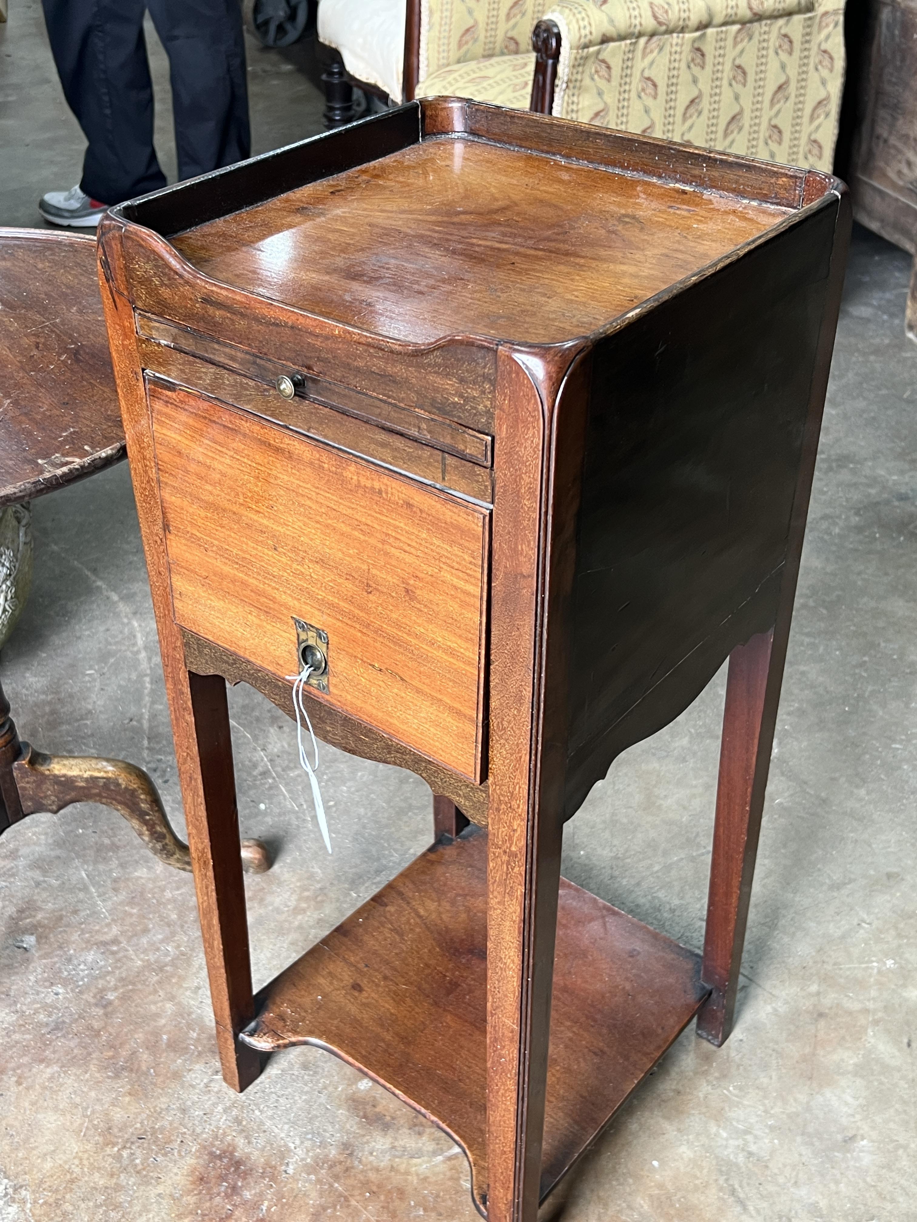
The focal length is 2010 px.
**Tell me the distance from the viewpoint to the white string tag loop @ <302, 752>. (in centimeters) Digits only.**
150.3

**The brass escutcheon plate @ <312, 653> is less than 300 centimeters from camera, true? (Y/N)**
Y

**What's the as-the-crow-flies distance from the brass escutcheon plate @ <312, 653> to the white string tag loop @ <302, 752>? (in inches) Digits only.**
4.4

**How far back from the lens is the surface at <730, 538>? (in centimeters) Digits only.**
144.2

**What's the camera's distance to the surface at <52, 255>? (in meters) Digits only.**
1.944

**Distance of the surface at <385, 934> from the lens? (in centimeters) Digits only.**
188.1

